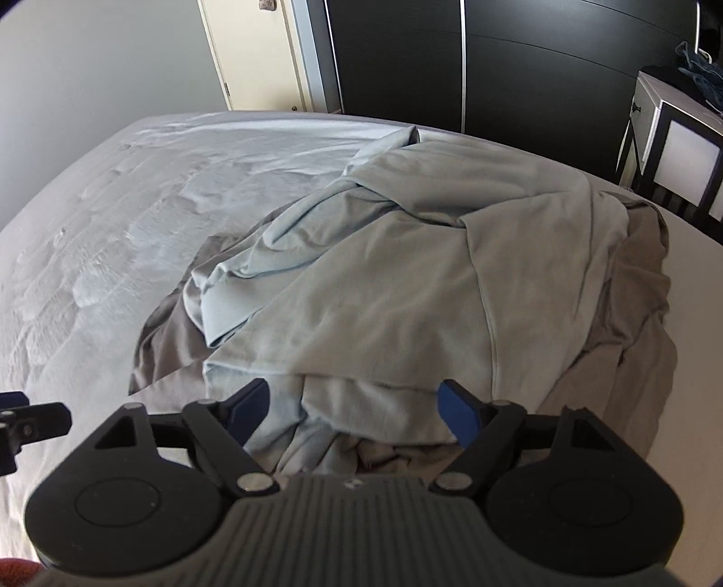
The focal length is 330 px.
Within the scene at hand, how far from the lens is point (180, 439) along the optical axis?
0.258 ft

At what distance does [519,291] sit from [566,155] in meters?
1.25

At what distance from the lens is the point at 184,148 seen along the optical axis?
578mm

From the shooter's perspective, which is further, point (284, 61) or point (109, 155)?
point (284, 61)

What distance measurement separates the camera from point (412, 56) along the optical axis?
1132 millimetres

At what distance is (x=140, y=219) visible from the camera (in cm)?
42.6

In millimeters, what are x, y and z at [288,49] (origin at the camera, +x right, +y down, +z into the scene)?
(-343, -1297, 1368)

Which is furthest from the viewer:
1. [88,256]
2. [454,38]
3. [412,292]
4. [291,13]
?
[291,13]

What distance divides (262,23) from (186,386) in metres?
1.92

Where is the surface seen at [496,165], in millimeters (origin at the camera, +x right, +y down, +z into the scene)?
(109, -104, 230)

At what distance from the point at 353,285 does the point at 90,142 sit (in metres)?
2.07

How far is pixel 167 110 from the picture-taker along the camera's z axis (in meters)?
1.63

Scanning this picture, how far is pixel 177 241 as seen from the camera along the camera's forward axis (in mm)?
369

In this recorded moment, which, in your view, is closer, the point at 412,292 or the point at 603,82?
the point at 412,292

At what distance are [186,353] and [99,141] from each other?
1977 mm

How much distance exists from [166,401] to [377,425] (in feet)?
0.54

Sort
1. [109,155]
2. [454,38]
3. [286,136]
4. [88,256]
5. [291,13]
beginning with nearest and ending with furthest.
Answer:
[88,256], [286,136], [109,155], [454,38], [291,13]

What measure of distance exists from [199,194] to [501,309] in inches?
16.71

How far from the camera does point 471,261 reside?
0.19 meters

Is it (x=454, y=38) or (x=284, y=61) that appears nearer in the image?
(x=454, y=38)

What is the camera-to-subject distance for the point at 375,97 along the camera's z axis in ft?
4.59

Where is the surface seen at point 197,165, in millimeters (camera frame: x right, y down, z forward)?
(-270, -233, 505)

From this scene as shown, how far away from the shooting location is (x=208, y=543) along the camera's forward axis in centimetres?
3.8
